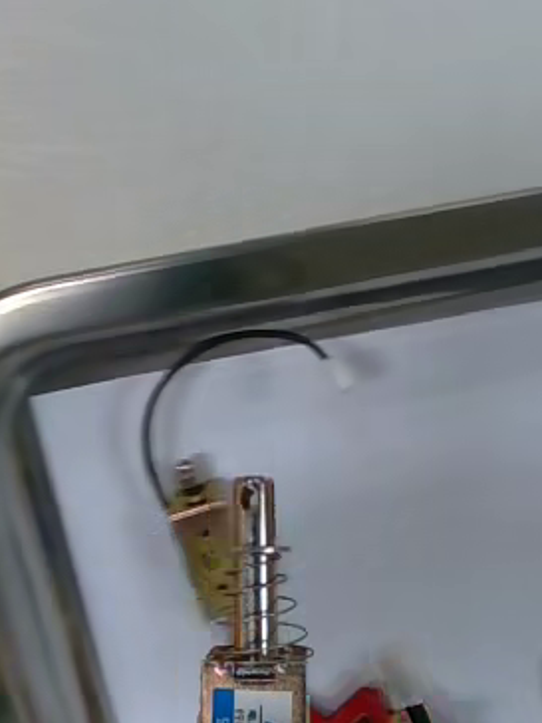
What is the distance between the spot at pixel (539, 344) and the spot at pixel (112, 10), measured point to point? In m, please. about 0.129m
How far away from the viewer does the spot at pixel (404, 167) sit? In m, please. about 0.189m
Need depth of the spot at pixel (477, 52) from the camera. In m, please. about 0.187m
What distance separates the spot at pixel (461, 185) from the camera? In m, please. about 0.192m
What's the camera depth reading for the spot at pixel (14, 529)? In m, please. about 0.181m
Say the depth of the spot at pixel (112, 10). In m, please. about 0.176m
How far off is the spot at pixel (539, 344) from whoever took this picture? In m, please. about 0.201m
